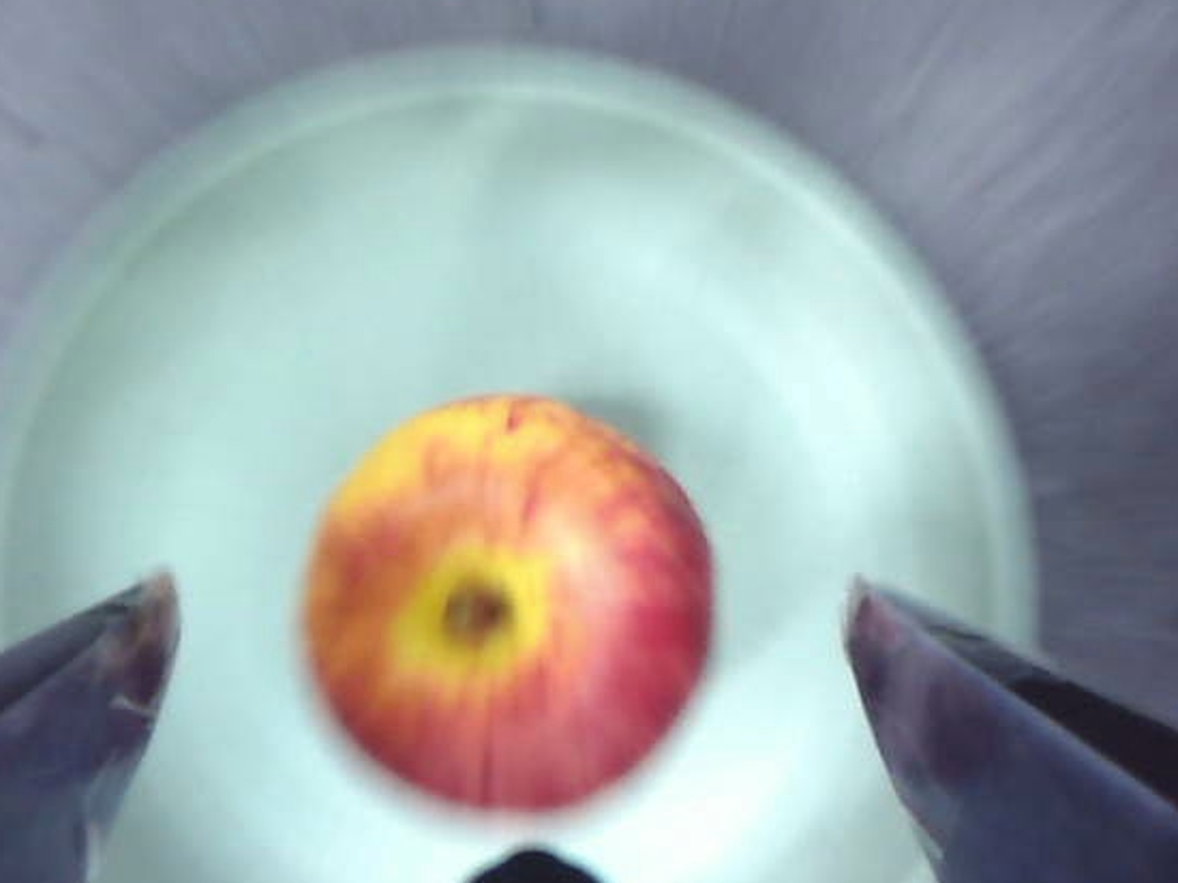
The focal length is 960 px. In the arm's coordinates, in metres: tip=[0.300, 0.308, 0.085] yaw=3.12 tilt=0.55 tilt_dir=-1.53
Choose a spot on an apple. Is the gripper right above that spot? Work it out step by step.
Apple: pixel (506, 601)
Going straight down, the gripper lands at: (517, 601)
Offset right in the picture ~ -0.002 m
Offset up in the picture ~ 0.000 m
Picture right, in the arm's axes = (cos(yaw), sin(yaw)) = (cos(3.12), sin(3.12)) = (-1.000, 0.022)
Picture up, in the arm's axes = (-sin(yaw), cos(yaw)) = (-0.022, -1.000)
Move = offset right * picture right + offset up * picture up = -0.002 * (-1.000, 0.022) + 0.000 * (-0.022, -1.000) = (0.002, 0.000) m
Goal = tip + move = (0.300, 0.308) + (0.002, 0.000) = (0.302, 0.308) m
Length of the move = sqrt(0.002**2 + 0.000**2) = 0.002 m
Lined up (within 0.02 m)? 0.002 < 0.02, so yes
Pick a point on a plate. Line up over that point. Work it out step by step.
Plate: pixel (823, 352)
Going straight down, the gripper lands at: (517, 601)
Offset right in the picture ~ 0.059 m
Offset up in the picture ~ 0.049 m
Picture right, in the arm's axes = (cos(yaw), sin(yaw)) = (cos(3.12), sin(3.12)) = (-1.000, 0.022)
Picture up, in the arm's axes = (-sin(yaw), cos(yaw)) = (-0.022, -1.000)
Move = offset right * picture right + offset up * picture up = 0.059 * (-1.000, 0.022) + 0.049 * (-0.022, -1.000) = (-0.060, -0.048) m
Goal = tip + move = (0.300, 0.308) + (-0.060, -0.048) = (0.240, 0.260) m
Length of the move = sqrt((-0.060)**2 + (-0.048)**2) = 0.077 m
Lined up before the move (within 0.02 m)? 0.077 >= 0.02, so no
